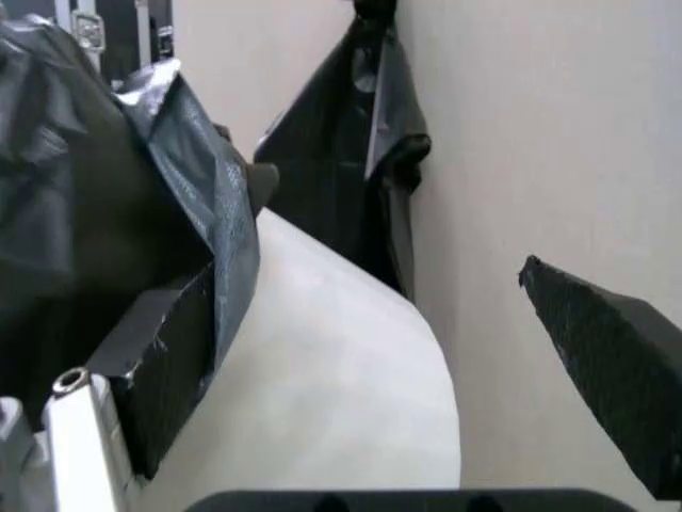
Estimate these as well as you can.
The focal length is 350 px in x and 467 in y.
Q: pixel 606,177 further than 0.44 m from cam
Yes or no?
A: No.
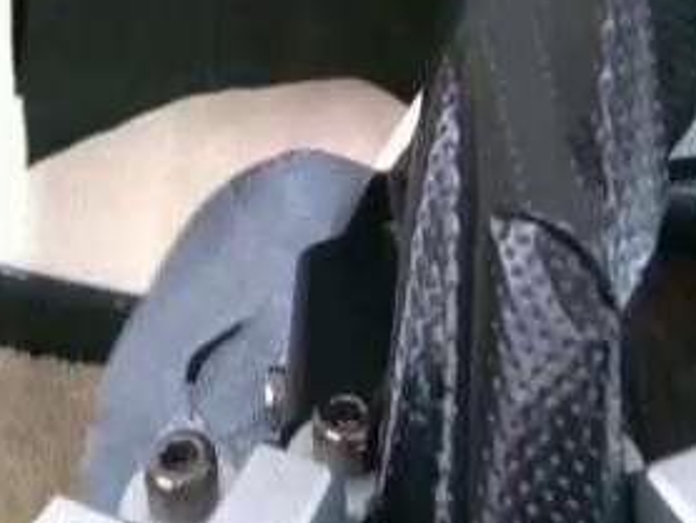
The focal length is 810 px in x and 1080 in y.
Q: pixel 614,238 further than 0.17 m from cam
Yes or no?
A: No.
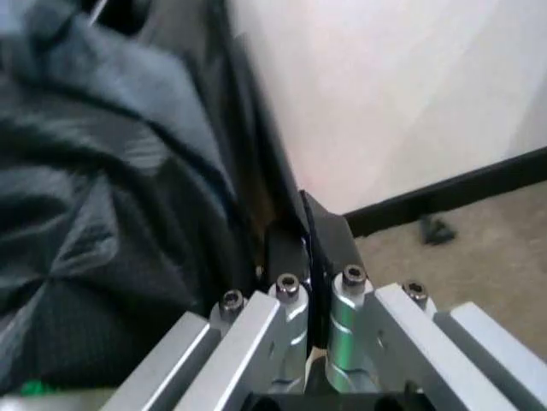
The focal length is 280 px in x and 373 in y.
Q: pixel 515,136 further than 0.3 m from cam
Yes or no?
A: Yes.
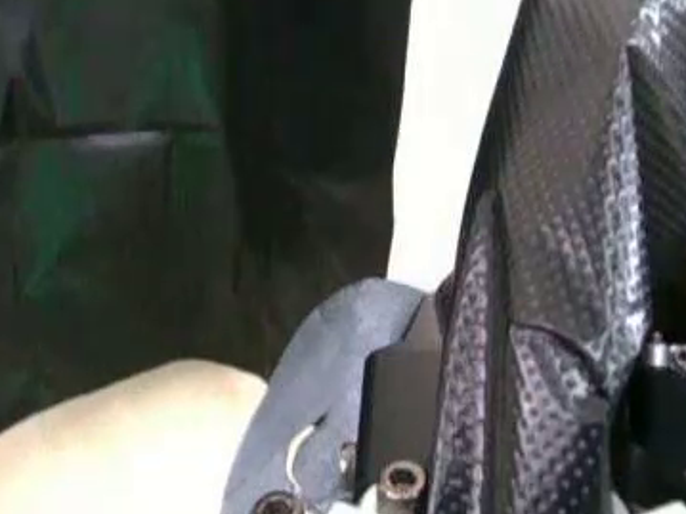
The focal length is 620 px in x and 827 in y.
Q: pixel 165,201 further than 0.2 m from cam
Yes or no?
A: Yes.
